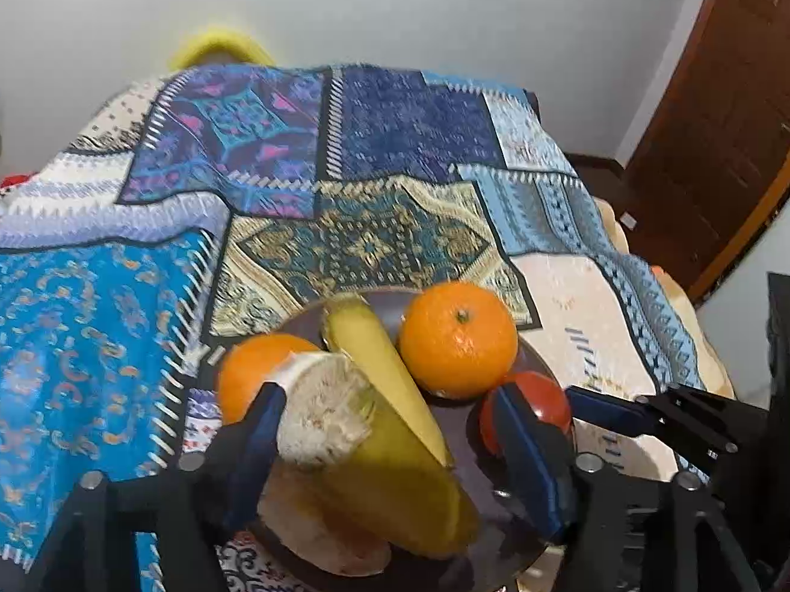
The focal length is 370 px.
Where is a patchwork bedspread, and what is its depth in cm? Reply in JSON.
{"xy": [218, 199], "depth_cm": 26.9}
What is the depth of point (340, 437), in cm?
10.9
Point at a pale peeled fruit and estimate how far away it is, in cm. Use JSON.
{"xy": [352, 329], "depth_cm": 19.9}
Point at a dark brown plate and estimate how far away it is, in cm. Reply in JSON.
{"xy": [412, 585], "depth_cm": 13.2}
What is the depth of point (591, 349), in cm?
25.3
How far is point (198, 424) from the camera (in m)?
0.17
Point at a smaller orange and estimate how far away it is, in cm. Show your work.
Pixel: (458, 335)
Opposite edges: (408, 369), (508, 310)
Size in pixels = sqrt((508 - 408)^2 + (369 - 310)^2) = 116 px
Physical size ≈ 6.3 cm
Distance from the camera = focal length * physical size / size in pixels = 370 * 6.3 / 116 = 20.1 cm
